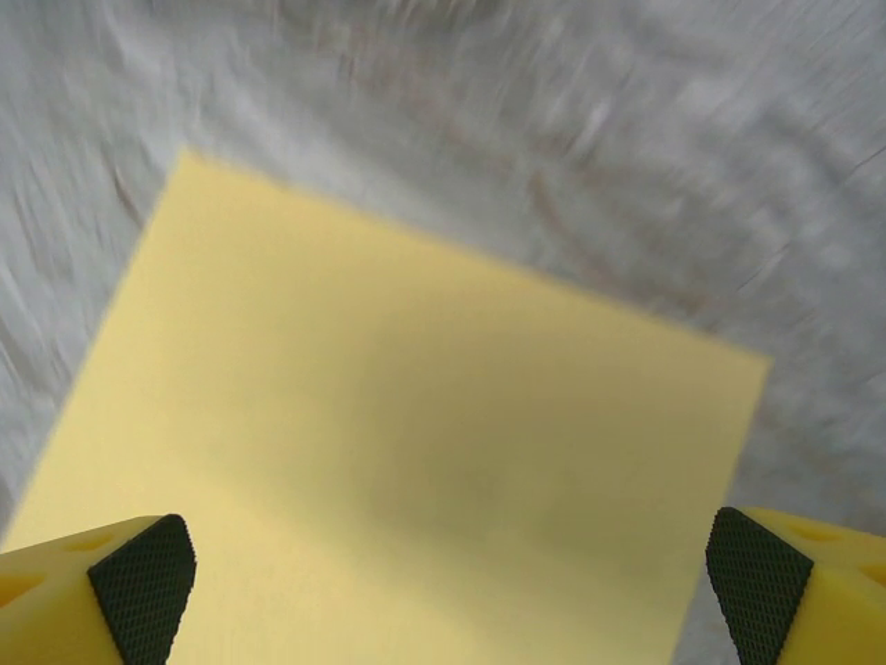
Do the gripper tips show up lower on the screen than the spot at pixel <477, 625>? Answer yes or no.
No.
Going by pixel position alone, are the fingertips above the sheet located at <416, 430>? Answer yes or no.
No.
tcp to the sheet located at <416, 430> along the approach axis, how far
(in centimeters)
6.0 centimeters.
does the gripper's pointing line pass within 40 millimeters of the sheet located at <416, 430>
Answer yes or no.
yes
